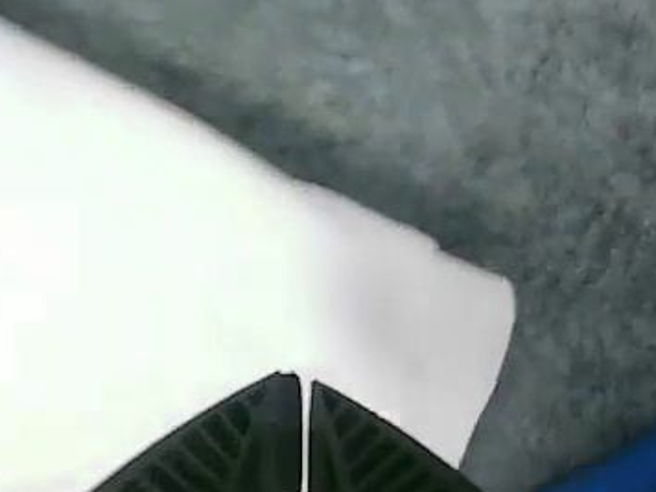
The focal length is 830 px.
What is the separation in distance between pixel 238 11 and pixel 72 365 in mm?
78

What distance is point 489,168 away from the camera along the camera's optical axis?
16.9cm

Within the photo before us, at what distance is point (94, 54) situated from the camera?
15.5 centimetres

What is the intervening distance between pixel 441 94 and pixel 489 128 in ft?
0.04

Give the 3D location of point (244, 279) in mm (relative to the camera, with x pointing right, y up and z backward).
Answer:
(-17, -7, -169)

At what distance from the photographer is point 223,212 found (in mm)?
165

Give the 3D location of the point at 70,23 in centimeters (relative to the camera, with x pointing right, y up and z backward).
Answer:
(-4.7, 4.0, -15.3)

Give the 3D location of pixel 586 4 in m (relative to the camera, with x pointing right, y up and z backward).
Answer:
(0.050, 0.047, -0.163)

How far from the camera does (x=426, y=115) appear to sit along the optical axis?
165mm

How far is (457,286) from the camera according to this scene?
0.573ft

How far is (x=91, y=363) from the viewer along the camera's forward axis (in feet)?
0.56

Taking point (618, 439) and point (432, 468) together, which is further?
point (618, 439)

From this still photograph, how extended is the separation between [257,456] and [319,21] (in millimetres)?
83

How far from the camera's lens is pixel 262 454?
0.385ft

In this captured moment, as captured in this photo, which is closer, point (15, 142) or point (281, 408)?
point (281, 408)

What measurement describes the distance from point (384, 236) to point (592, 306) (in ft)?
0.16

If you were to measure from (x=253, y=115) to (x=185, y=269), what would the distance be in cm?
3.4

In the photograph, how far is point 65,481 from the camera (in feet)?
0.58

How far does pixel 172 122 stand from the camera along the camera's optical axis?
6.29 inches

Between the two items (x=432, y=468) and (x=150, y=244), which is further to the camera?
(x=150, y=244)
